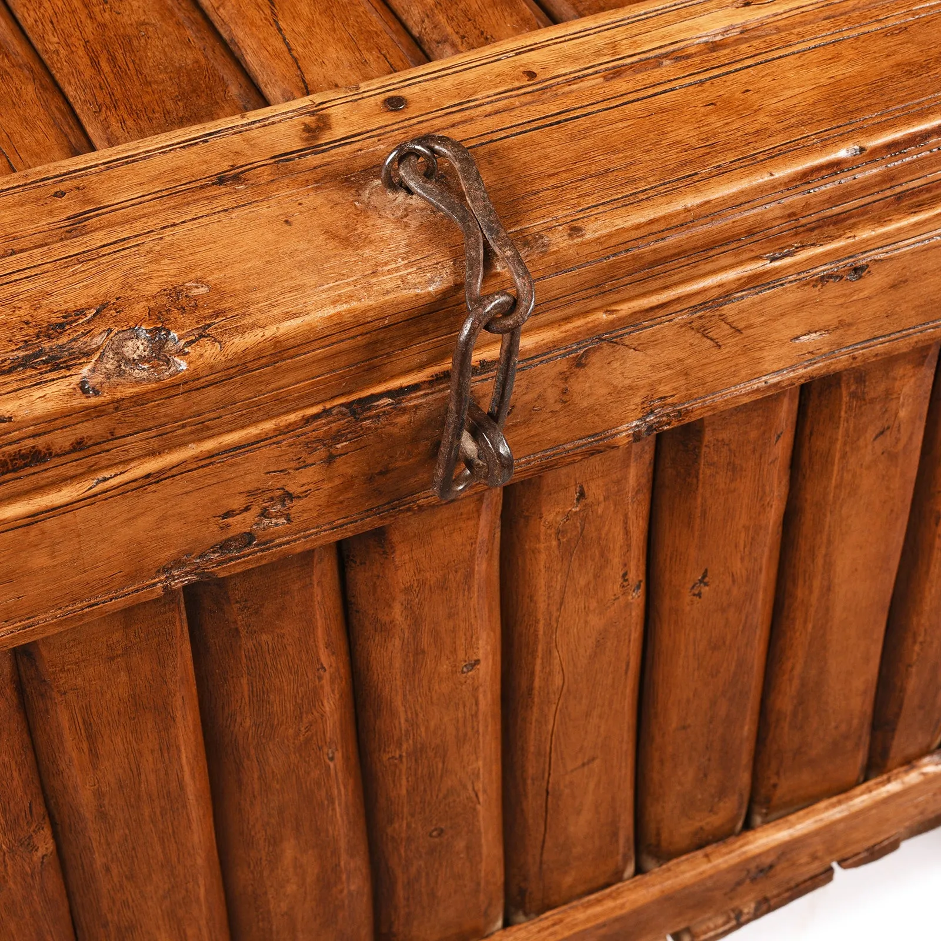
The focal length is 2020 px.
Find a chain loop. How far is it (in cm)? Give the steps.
Location: (484, 312)
Endpoints: (450, 139), (489, 484)
Apparent size = sqrt((489 - 450)^2 + (484 - 139)^2) = 347 px
Actual size: about 15.0 cm
Distance from the camera = focal length * actual size / apparent size = 2020 * 15.0 / 347 = 87.3 cm
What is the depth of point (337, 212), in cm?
89.2
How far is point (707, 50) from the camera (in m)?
0.96
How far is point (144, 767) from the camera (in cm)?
97.1
